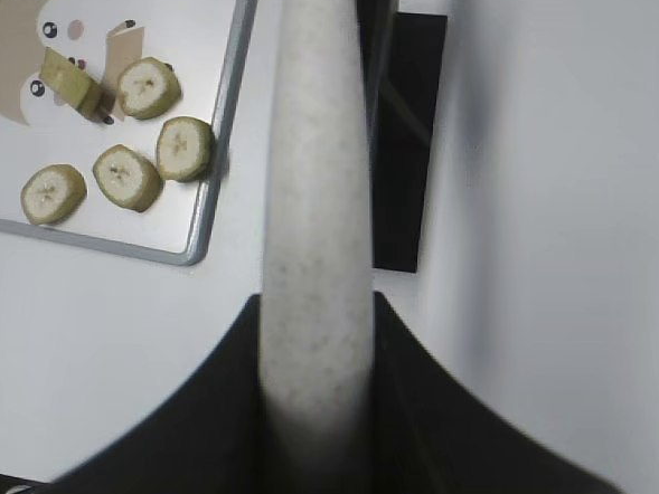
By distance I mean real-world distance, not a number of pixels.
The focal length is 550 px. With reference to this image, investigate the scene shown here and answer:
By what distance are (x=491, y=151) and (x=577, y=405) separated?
15.3 centimetres

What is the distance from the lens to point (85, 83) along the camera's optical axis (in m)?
0.319

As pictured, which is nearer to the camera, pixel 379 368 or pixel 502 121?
pixel 379 368

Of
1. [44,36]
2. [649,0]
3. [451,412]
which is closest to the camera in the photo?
[451,412]

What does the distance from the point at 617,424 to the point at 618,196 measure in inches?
5.08

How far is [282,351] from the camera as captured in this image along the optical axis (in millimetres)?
89

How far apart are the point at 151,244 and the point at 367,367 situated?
0.904 feet

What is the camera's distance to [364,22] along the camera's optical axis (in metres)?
0.211

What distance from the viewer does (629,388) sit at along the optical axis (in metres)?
0.318

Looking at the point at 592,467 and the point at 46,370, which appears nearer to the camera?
the point at 592,467

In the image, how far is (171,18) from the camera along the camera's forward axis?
0.340 meters

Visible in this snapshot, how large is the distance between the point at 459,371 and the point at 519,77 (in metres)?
0.177

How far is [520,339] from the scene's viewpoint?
0.324 m

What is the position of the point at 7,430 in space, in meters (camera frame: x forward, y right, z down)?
(0.356, -0.205, 0.117)

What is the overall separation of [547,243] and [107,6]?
1.012ft

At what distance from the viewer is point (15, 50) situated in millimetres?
351

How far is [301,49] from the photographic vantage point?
3.79 inches

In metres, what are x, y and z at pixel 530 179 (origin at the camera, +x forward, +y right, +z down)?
(0.323, 0.118, -0.040)

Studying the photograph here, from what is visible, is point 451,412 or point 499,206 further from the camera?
point 499,206

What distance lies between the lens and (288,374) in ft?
0.288

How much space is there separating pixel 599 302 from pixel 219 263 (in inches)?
8.85

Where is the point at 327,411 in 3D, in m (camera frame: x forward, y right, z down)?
(0.087, 0.000, 0.026)

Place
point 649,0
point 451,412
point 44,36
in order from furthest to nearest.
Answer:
point 44,36, point 649,0, point 451,412
